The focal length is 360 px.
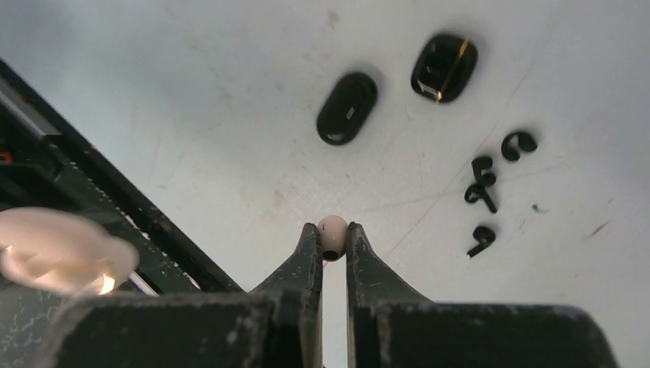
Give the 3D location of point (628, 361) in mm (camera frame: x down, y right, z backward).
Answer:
(145, 248, -280)

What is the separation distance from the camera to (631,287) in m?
0.27

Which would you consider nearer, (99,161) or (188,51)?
(188,51)

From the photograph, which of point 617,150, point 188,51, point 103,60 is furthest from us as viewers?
point 103,60

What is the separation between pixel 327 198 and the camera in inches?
13.31

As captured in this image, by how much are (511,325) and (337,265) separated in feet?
1.04

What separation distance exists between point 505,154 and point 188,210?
0.31 metres

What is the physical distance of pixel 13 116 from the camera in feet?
1.42

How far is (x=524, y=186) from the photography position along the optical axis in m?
0.29

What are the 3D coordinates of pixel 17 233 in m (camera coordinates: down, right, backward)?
(0.020, -0.127, -0.150)

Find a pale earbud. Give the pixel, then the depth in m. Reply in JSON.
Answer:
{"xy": [334, 225], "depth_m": 0.137}

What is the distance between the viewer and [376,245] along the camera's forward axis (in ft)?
1.08

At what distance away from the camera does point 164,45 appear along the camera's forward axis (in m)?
0.37

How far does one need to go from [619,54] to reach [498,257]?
18.0 cm

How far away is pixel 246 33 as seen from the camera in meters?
0.34

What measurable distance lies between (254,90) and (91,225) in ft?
0.71

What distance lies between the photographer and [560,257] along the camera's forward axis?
0.936ft

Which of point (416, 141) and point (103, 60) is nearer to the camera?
point (416, 141)
